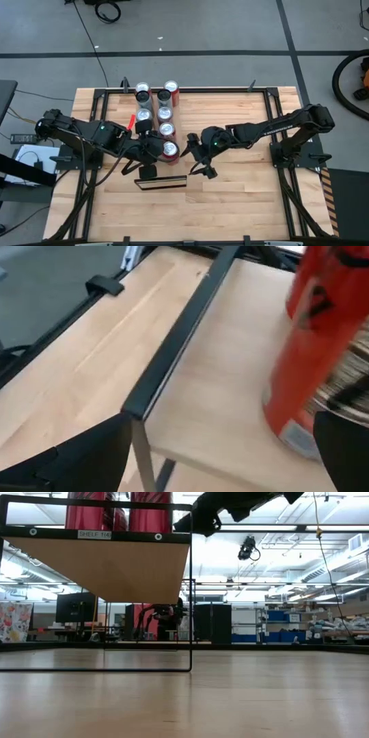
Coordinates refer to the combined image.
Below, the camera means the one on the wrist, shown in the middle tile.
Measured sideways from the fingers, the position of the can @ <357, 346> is 44 millimetres right.
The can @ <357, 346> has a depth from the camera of 96 millimetres.
